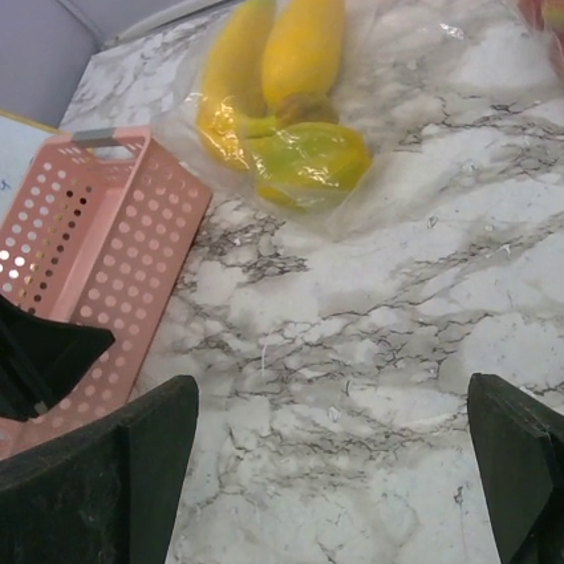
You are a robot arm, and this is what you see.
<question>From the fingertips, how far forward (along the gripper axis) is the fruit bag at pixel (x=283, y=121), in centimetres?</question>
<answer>Roughly 28.9cm ahead of the tips.</answer>
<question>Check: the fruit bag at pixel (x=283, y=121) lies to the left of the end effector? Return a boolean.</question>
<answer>True</answer>
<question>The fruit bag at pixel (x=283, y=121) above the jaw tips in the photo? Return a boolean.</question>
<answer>True.</answer>
